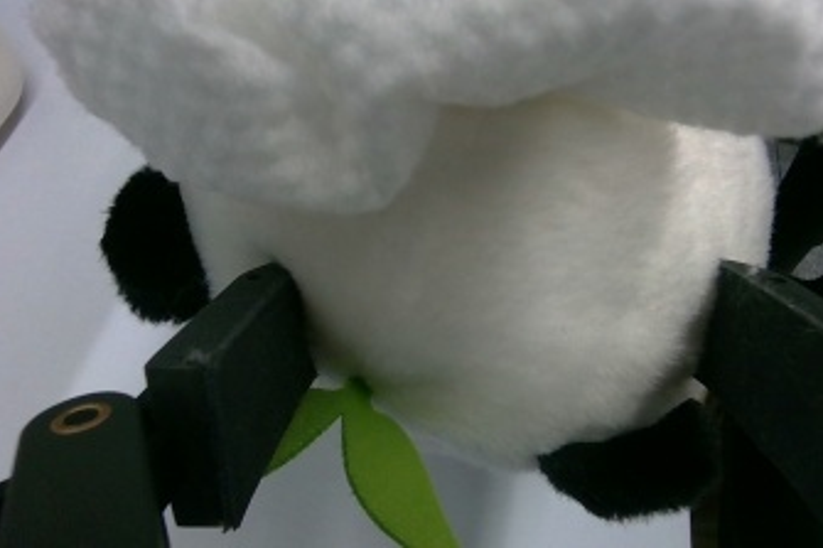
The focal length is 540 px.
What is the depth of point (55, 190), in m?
0.24
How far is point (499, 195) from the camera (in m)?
0.07
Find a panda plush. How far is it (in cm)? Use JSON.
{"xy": [458, 133], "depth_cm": 7.3}
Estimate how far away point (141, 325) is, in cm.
21.2
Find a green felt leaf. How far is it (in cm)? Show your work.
Pixel: (389, 477)
Edges: (355, 489), (419, 457)
Span in pixels = √((419 - 355)² + (489 - 457)²) = 72 px
Physical span ≈ 1.2 cm
Distance = focal length · physical span / span in pixels = 540 · 1.2 / 72 = 9.0 cm
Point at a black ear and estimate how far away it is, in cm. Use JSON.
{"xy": [635, 475], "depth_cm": 8.6}
